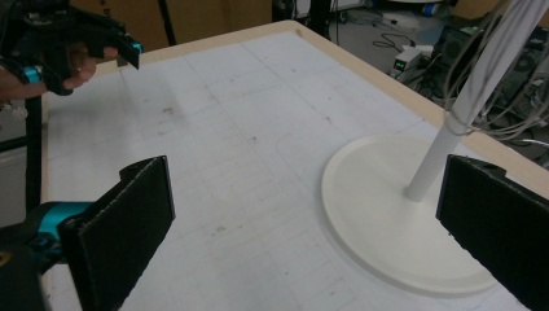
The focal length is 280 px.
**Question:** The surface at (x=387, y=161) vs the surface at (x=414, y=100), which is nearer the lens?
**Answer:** the surface at (x=387, y=161)

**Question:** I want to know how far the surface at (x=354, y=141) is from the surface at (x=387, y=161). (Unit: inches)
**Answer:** 2.0 inches

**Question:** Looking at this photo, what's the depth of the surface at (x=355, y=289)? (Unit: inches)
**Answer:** 10.0 inches

